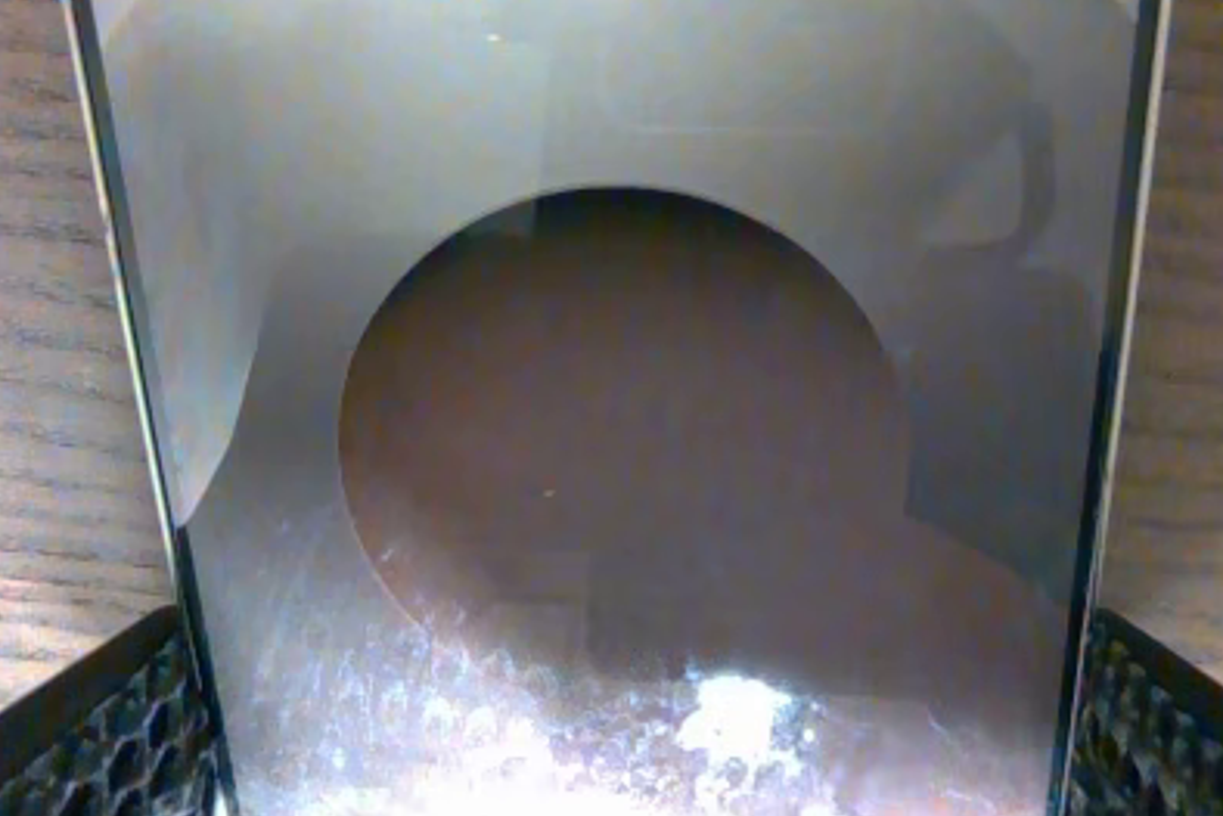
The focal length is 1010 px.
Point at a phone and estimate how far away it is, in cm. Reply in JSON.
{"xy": [619, 66], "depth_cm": 7.0}
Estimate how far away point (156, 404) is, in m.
0.08
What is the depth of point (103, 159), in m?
0.07
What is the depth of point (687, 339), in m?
0.08
